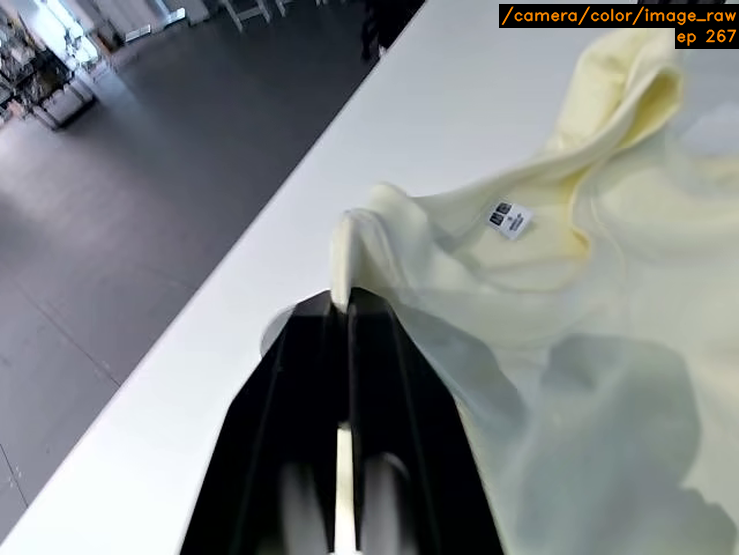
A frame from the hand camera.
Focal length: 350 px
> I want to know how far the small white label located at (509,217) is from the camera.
About 19.9 centimetres from the camera.
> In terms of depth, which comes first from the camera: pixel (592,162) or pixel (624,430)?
Pixel (624,430) is the nearer one.
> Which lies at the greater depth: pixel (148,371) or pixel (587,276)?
Pixel (148,371), I'd say.
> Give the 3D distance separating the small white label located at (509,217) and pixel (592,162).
It comes to 5.8 centimetres.
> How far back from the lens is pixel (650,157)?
Its depth is about 20.9 centimetres.
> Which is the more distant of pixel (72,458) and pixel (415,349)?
I think pixel (72,458).
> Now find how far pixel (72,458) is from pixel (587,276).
I get 44.2 centimetres.
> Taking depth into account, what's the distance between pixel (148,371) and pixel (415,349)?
Roughly 36.3 centimetres.
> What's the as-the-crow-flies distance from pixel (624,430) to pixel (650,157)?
Roughly 16.1 centimetres in a straight line.
